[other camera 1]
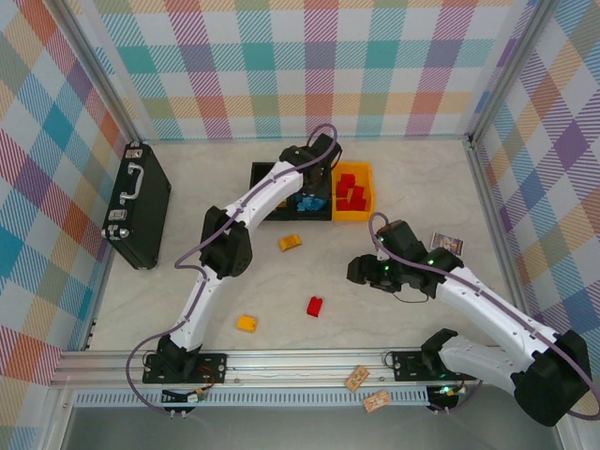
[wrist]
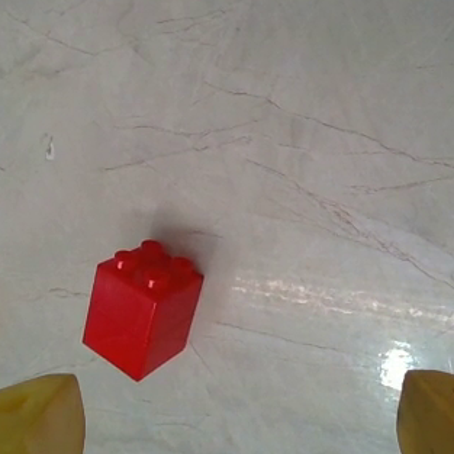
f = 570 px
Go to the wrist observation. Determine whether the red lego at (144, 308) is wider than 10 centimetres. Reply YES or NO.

NO

